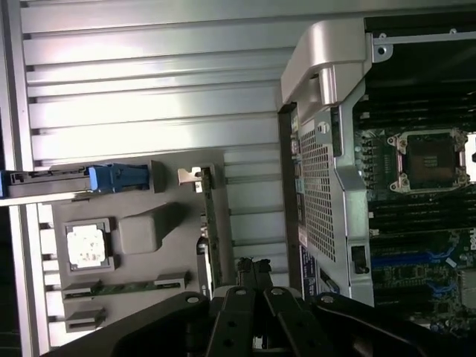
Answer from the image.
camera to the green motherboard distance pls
0.352 m
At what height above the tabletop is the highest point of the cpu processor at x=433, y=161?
0.018 m
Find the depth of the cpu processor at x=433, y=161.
0.352 m
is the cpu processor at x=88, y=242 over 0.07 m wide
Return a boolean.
false
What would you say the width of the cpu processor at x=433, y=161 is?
0.082 m
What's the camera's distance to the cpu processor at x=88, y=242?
0.348 m
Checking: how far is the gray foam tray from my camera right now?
0.367 m
